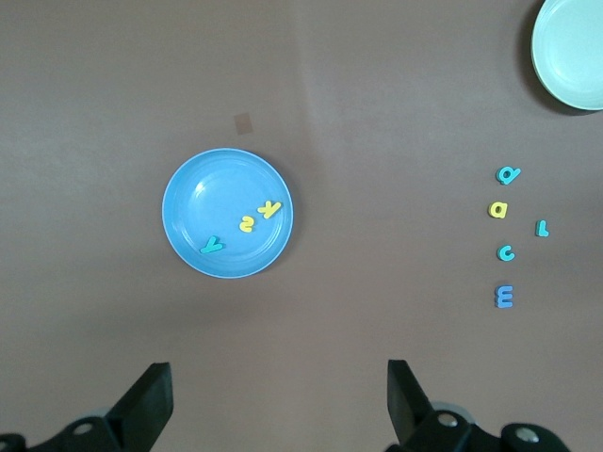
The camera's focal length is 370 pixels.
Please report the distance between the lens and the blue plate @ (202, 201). roughly 566 millimeters
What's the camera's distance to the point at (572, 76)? roughly 541 millimeters
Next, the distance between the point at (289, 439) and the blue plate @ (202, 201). roughly 436 millimeters
